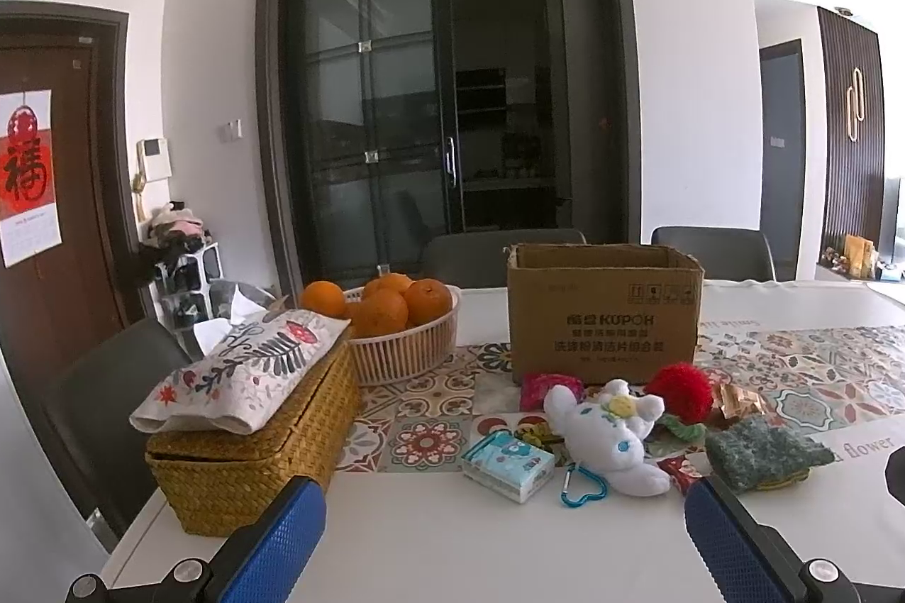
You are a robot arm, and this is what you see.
> To get to the wicker box located at column 255, row 455 in this view, which way must the red pompom slide, left or right?
Left
> If the white plush dog stays put, which way does the wicker box located at column 255, row 455 go to reach it, right or left?
Right
> With respect to the picture, does the tissue pack head down or up to reach the open cardboard box located at column 603, row 313?
Up
> The wicker box located at column 255, row 455 stays put; to reach it, must the open cardboard box located at column 603, row 313 move farther from the camera or closer to it?
Closer
> In the picture, is the tissue pack further left or further right than the red pompom?
Left
> Without touching the camera, which way should the open cardboard box located at column 603, row 313 be moved sideways so that it's centred horizontally in the frame?
Left
